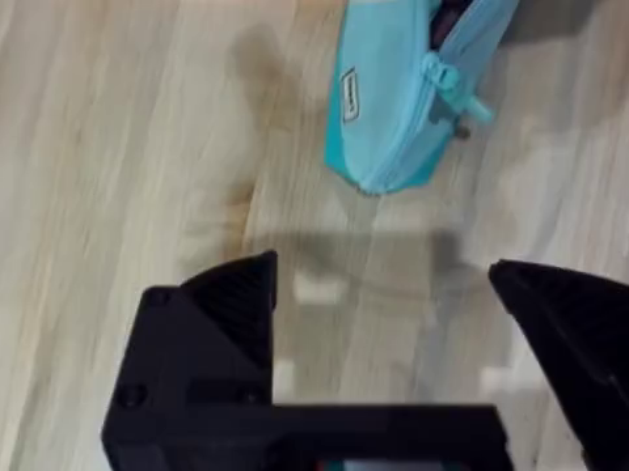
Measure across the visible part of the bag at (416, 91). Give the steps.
Actual size: about 9.5 cm
Edge pixels: (335, 78), (479, 102)
Size in pixels = sqrt((479 - 335)^2 + (102 - 78)^2) = 146 px
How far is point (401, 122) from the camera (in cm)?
27.3
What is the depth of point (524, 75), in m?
0.344
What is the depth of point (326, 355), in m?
0.344
